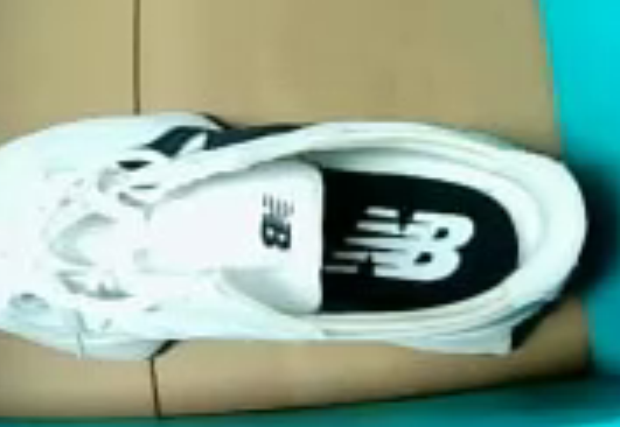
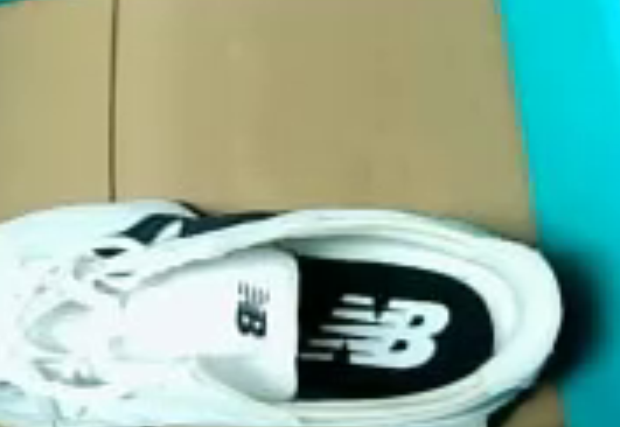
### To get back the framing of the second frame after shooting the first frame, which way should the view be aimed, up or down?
Up

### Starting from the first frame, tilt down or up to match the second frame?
Up

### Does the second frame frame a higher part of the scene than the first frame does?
Yes

